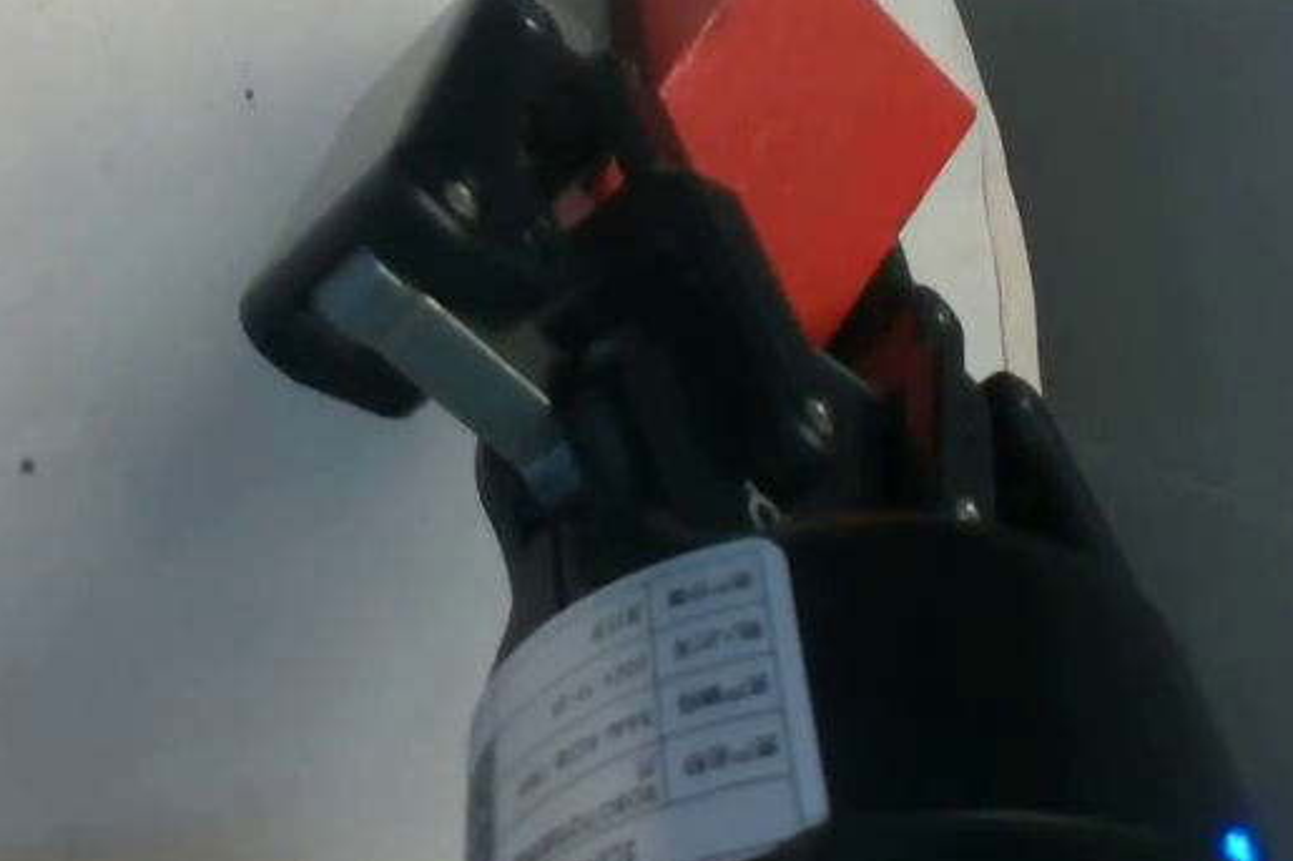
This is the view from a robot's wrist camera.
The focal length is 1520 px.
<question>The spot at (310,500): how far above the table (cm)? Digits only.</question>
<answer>0.0</answer>
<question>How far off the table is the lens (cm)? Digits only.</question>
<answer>30.8</answer>
